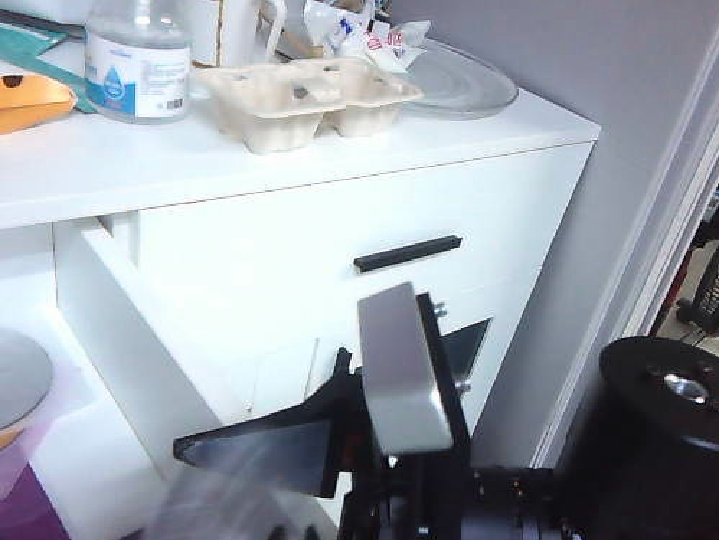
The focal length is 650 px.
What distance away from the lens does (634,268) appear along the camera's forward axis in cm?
85.4

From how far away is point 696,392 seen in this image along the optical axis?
21.9 centimetres

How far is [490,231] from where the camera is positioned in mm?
808

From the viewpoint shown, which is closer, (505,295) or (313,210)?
(313,210)

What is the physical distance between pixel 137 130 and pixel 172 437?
268mm

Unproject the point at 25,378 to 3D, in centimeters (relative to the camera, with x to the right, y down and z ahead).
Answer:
(-25.5, 8.3, 50.0)

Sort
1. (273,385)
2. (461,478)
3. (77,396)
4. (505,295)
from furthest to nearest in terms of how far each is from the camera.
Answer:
(505,295)
(273,385)
(77,396)
(461,478)

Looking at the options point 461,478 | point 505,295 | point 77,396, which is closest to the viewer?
point 461,478

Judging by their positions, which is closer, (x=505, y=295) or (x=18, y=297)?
(x=18, y=297)

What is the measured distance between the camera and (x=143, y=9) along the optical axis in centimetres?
52.8

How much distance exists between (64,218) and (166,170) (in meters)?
0.087

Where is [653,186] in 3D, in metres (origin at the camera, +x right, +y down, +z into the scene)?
(0.357, -0.101, 0.802)

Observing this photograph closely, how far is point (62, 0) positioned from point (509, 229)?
560 millimetres

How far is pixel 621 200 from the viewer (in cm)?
84.0

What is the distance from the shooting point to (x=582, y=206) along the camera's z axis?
885mm

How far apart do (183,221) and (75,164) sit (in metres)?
0.086

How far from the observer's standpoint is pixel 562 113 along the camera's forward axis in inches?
33.73

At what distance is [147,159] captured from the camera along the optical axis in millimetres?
512

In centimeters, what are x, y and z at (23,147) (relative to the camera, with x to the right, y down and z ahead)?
(-24.8, -9.0, 48.7)

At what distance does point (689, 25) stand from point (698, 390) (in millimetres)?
638

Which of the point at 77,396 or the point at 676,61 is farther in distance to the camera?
the point at 676,61

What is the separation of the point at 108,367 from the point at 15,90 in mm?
217

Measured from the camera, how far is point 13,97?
0.487m
